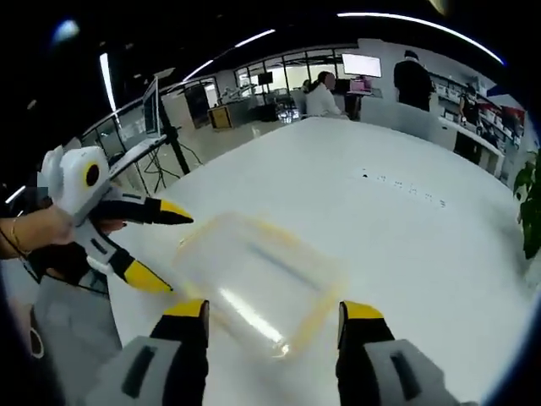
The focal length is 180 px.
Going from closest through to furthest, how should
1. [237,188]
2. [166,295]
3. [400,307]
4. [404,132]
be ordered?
1. [400,307]
2. [166,295]
3. [237,188]
4. [404,132]

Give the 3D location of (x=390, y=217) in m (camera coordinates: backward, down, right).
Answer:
(-0.269, 0.004, 0.213)

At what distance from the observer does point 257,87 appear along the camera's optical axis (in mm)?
4218

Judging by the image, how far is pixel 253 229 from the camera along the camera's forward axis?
0.30 metres

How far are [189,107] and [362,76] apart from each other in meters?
5.03

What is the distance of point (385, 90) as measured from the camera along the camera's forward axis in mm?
2434

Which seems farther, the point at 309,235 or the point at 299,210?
the point at 299,210

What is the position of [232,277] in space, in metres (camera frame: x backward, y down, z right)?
(-0.240, 0.089, -0.058)

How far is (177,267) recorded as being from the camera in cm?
26.5

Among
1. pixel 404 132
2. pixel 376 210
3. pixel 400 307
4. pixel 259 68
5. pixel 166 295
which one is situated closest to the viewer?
pixel 400 307

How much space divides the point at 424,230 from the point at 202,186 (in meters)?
0.53

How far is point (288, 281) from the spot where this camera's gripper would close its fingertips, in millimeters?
101

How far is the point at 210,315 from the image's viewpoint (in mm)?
197

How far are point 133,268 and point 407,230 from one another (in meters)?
0.38

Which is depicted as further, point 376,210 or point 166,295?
point 376,210

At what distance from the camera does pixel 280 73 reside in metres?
4.07

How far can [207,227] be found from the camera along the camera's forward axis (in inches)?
12.90

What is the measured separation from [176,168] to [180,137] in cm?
297.3

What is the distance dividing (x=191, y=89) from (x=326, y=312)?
6.42 meters

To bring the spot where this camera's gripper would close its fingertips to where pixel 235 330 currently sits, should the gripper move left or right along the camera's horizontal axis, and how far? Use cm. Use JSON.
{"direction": "left", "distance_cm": 5.6}

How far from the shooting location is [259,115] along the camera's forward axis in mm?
4344

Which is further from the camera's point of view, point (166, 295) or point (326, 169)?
point (326, 169)

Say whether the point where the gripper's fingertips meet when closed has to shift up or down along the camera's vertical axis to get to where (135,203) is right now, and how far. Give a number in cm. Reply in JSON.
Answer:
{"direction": "up", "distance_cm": 7.0}

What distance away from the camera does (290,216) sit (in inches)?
12.39

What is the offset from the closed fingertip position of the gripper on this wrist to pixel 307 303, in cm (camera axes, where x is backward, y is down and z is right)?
(-6.8, 5.2, 3.1)

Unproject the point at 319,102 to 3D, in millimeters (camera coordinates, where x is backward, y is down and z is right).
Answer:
(-1712, -1307, 543)

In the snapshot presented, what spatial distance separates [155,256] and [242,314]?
21.7 cm
